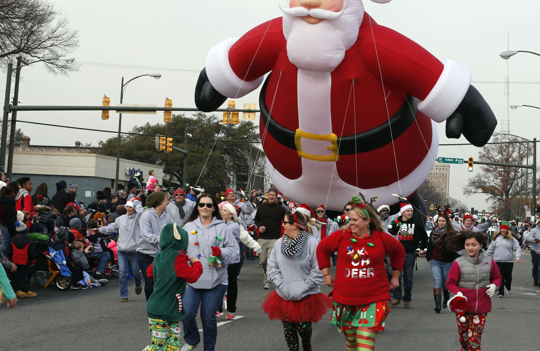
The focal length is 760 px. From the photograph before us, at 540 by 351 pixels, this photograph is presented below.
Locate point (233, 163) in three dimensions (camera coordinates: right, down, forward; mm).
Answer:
(-3420, -1133, 71450)

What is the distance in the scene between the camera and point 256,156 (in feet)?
238

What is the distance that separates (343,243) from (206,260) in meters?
1.59

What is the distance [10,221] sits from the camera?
1234cm

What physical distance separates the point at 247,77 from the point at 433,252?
167 inches

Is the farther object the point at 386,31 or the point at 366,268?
the point at 386,31

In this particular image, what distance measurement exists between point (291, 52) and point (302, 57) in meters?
0.21

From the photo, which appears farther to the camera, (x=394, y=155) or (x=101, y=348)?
(x=394, y=155)

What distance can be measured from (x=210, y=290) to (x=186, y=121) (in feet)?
213

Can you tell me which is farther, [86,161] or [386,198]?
[86,161]

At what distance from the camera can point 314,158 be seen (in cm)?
1255

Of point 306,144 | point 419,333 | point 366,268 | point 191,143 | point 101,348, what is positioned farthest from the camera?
point 191,143

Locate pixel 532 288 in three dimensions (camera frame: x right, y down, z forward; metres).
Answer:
(6.50, 2.80, 18.86)

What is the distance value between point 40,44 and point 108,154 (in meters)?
37.3

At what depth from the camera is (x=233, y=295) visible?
10622 mm

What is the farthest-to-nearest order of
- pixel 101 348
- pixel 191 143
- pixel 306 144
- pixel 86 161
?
pixel 191 143, pixel 86 161, pixel 306 144, pixel 101 348

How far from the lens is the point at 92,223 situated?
51.7ft

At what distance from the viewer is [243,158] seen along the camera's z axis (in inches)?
2814

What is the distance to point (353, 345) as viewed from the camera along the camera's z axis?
22.3ft

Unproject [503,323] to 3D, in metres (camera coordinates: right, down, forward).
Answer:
(3.61, 2.28, 11.75)

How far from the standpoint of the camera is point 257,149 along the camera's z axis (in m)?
72.3

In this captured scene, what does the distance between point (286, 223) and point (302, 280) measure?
597 millimetres

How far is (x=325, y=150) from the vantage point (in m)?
12.4
